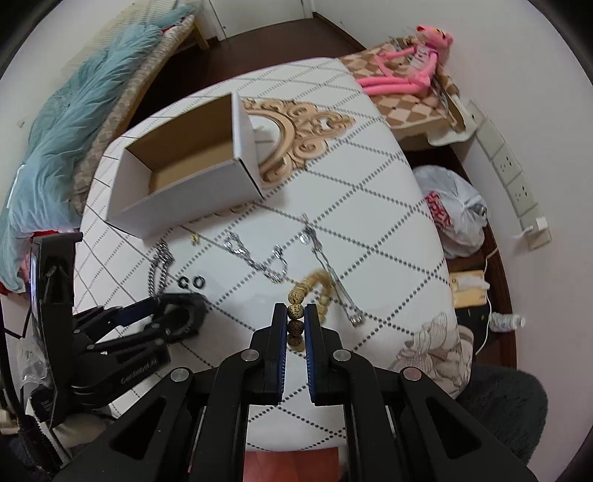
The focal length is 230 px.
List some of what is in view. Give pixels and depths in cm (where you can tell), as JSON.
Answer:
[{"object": "thin silver chain", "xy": [334, 274]}, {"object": "open white cardboard box", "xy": [185, 178], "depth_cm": 17.7}, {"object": "white padded table", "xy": [389, 230], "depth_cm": 20.4}, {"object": "tan wooden bead bracelet", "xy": [313, 293]}]

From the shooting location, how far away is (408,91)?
0.515 metres

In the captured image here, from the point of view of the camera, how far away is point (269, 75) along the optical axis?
314 mm

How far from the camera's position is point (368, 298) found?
191 mm

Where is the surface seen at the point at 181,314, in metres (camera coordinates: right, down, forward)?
(-0.106, 0.058, 0.189)

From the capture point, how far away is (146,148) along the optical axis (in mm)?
245

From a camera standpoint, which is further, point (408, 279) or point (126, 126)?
point (126, 126)

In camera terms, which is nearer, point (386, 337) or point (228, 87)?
point (386, 337)

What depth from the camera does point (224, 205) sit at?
23.3 centimetres

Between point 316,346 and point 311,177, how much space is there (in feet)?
0.629

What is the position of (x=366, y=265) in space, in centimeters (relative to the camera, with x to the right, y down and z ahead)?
(6.5, 1.2, 20.0)

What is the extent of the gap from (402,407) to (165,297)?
225mm

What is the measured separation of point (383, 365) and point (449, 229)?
44.7 centimetres

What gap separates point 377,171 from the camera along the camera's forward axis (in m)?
0.224

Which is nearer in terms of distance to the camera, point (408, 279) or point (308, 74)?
point (408, 279)

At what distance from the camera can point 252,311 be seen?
0.675 feet

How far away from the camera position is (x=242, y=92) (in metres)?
0.310
